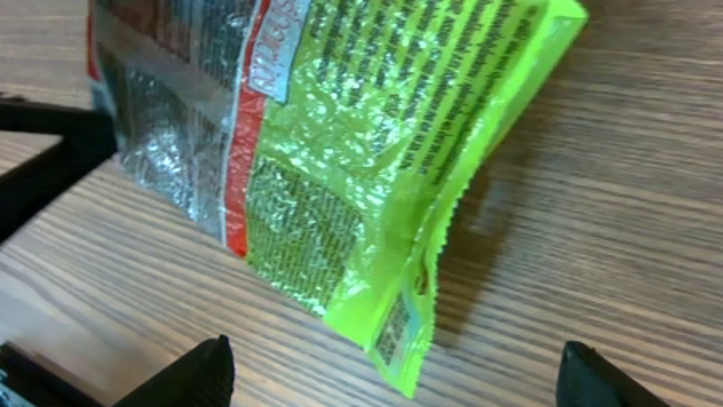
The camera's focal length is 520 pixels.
The sideways and vertical offset from the gripper's axis to the packet seen at (323,55) is 2 centimetres left and 4 centimetres up.
Along the gripper's pointing direction, the packet seen at (323,55) lies ahead of the fingertips by 7 centimetres.
